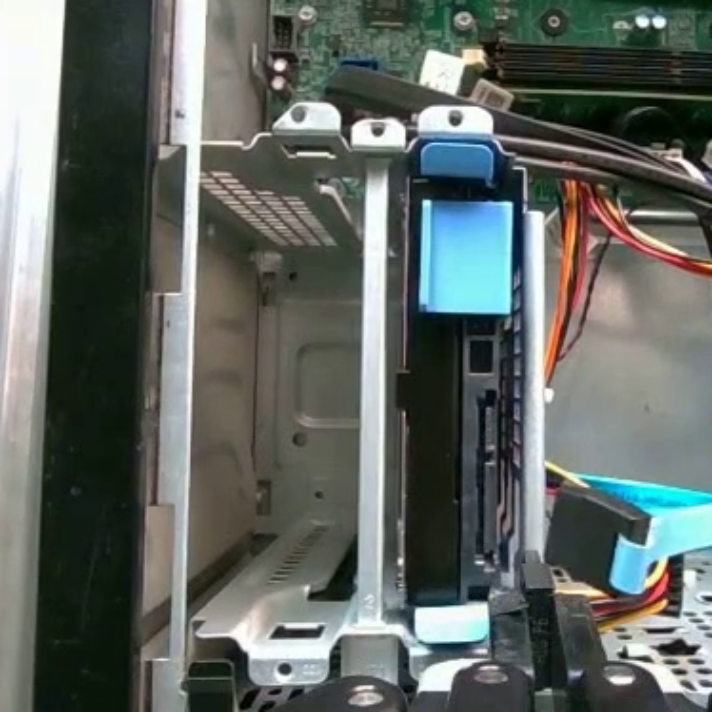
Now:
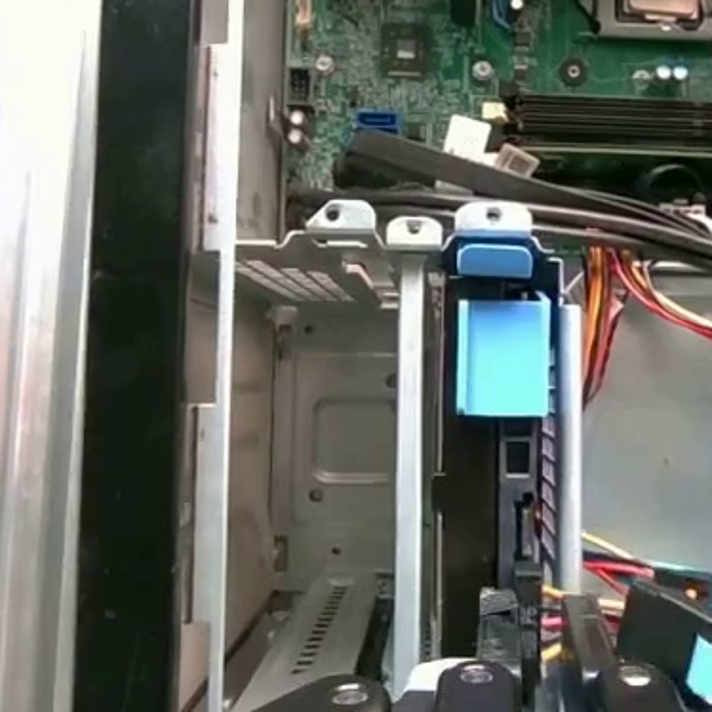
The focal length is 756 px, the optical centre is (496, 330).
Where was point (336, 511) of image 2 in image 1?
[319, 456]
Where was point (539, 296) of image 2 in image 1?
[503, 201]
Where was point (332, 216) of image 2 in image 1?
[298, 117]
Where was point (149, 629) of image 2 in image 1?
[113, 505]
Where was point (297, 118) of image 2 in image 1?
[281, 66]
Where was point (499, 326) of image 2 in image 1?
[462, 225]
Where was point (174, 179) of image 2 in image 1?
[140, 71]
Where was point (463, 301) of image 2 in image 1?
[427, 201]
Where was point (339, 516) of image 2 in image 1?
[322, 461]
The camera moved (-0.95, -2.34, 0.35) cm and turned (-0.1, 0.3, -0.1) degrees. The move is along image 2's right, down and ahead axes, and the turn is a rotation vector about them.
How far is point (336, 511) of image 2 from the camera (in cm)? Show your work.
Match in image 1: (319, 456)
Lens distortion: small
Corrected for the turn = (319, 456) rotated by (0.1, -0.3, 0.1) degrees = (315, 454)
Parallax in y = 454 − 511 = -57 px
Pixels from centre = 454 − 330 = 124 px
Depth = (focal length × move down − pixels from centre × move ahead) / parallax = (756 × (-2.34) − 124 × 0.35) / (-57) = (-1769.04 − 43.4) / (-57) = -1812.44 / (-57) = 31.8 cm
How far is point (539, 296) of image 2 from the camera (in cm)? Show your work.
Match in image 1: (503, 201)
Lens distortion: small
Corrected for the turn = (503, 201) rotated by (0.1, -0.3, 0.1) degrees = (499, 200)
Parallax in y = 200 − 296 = -96 px
Pixels from centre = 200 − 330 = -130 px
Depth = (focal length × move down − pixels from centre × move ahead) / parallax = (756 × (-2.34) − (-130) × 0.35) / (-96) = (-1769.04 − (-45.5)) / (-96) = -1723.54 / (-96) = 18.0 cm
